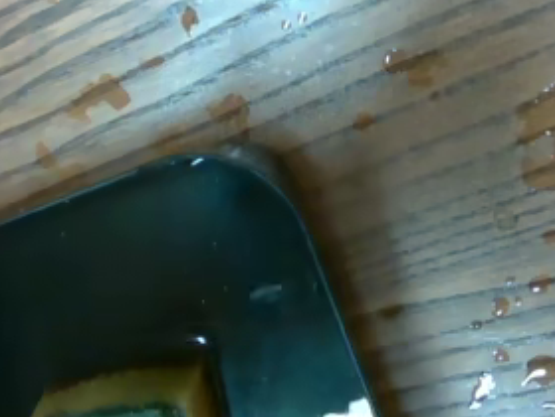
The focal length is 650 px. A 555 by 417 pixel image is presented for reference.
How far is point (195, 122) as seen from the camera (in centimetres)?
18.9

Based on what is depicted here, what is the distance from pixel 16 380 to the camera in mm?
225

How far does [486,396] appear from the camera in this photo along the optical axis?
8.06 inches

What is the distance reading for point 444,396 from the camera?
0.207 metres

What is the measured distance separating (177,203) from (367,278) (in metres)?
0.062

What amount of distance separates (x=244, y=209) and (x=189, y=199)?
1.7cm

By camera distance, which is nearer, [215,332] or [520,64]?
[520,64]

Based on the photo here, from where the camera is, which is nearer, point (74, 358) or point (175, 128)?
point (175, 128)

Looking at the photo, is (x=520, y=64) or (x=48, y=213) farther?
(x=48, y=213)

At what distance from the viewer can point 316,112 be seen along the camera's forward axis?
18.4 centimetres

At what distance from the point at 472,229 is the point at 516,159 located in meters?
0.024

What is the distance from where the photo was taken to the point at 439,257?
0.631ft

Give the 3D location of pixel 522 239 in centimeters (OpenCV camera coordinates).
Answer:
(7.1, 0.9, 18.7)

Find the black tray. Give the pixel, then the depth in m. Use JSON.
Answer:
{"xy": [104, 280], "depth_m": 0.209}

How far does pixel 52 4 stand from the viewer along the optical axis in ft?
0.603

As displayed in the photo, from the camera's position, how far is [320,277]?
0.643ft

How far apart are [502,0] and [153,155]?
108mm

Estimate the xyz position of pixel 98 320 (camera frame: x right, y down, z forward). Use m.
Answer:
(-0.059, 0.036, 0.214)
